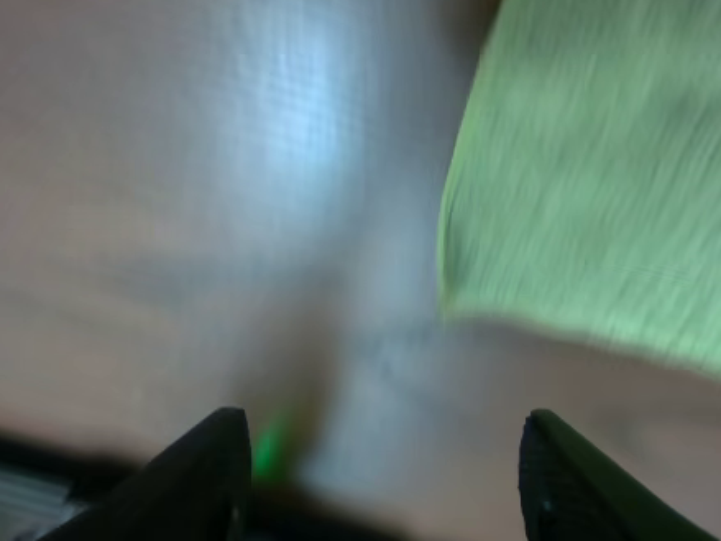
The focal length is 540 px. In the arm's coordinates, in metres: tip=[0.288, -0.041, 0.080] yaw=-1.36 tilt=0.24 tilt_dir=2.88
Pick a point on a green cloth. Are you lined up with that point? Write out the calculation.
Green cloth: pixel (672, 212)
Where the gripper would land: (408, 173)
Gap right in the image ~ 0.081 m
Gap up in the image ~ -0.007 m
Image right, in the arm's axes = (cos(yaw), sin(yaw)) = (cos(-1.36), sin(-1.36)) = (0.209, -0.978)
Image up, in the arm's axes = (-sin(yaw), cos(yaw)) = (0.978, 0.209)
Move = gap right * image right + gap up * image up = 0.081 * (0.209, -0.978) + (-0.007) * (0.978, 0.209) = (0.010, -0.081) m
New position = tip + move = (0.288, -0.041) + (0.010, -0.081) = (0.298, -0.122) m
Distance to move = sqrt(0.010**2 + (-0.081)**2) = 0.082 m
Lined up (within 0.02 m)? 0.082 >= 0.02, so no
